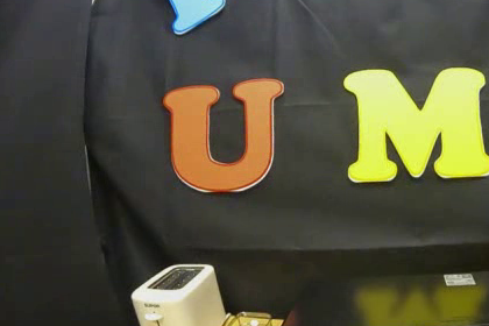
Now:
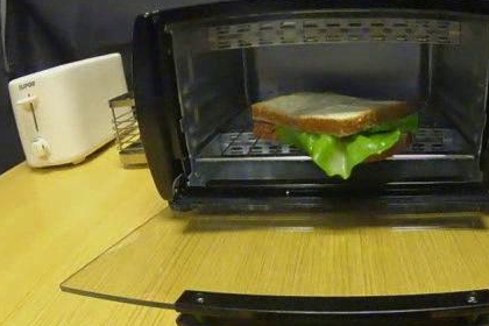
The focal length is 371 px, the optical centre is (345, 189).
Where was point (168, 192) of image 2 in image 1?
out of view
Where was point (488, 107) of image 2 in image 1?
out of view
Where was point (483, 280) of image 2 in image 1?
out of view
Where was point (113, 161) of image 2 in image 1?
out of view
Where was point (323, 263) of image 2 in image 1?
out of view
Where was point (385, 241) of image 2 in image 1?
out of view
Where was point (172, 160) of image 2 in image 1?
out of view
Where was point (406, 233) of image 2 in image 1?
out of view
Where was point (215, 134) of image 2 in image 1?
out of view
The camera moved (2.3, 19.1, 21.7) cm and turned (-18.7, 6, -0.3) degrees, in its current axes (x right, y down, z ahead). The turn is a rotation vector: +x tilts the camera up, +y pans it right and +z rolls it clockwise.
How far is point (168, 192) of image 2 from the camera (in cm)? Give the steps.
Same point in image 1: out of view, so can't triangulate
Depth by eye ≈ 28.1 cm
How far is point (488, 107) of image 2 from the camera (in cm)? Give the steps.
Same point in image 1: out of view, so can't triangulate
Depth by eye ≈ 24.2 cm
